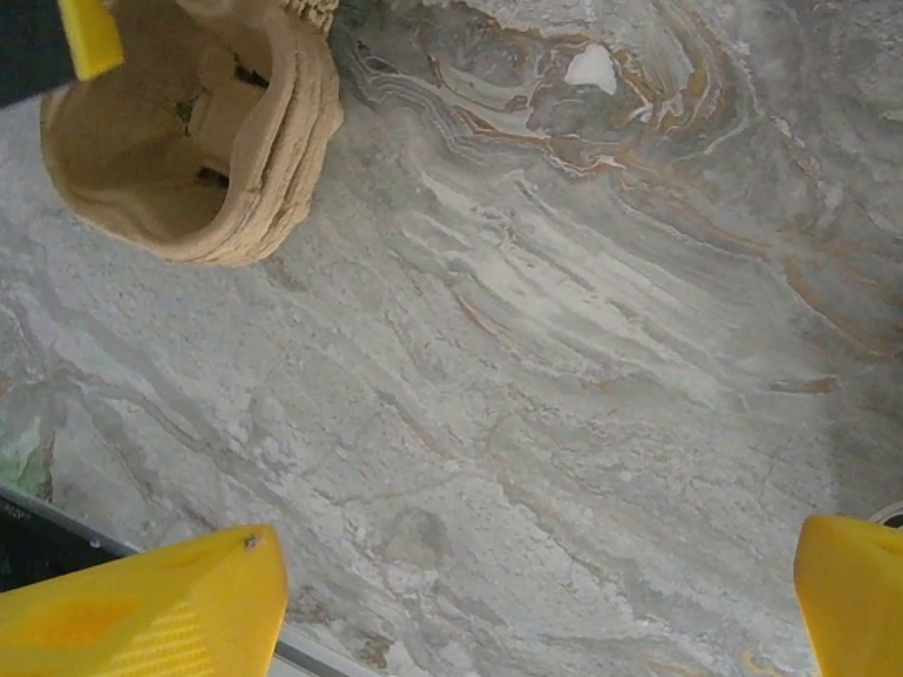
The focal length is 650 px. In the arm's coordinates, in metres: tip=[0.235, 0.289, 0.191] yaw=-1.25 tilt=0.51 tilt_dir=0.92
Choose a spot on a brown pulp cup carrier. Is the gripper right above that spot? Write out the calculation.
Brown pulp cup carrier: at (186, 153)
Where the gripper would land: (668, 381)
Error right in the picture ≈ -0.197 m
Error up in the picture ≈ 0.100 m
Picture right, in the arm's axes = (cos(yaw), sin(yaw)) = (cos(-1.25), sin(-1.25)) = (0.315, -0.949)
Picture up, in the arm's axes = (-sin(yaw), cos(yaw)) = (0.949, 0.315)
Move = error right × picture right + error up × picture up = -0.197 × (0.315, -0.949) + 0.100 × (0.949, 0.315) = (0.033, 0.218) m
Target = tip + move = (0.235, 0.289) + (0.033, 0.218) = (0.268, 0.507) m
Distance to move = √(0.033² + 0.218²) = 0.220 m
Lined up (within 0.02 m)? 0.220 ≥ 0.02, so no
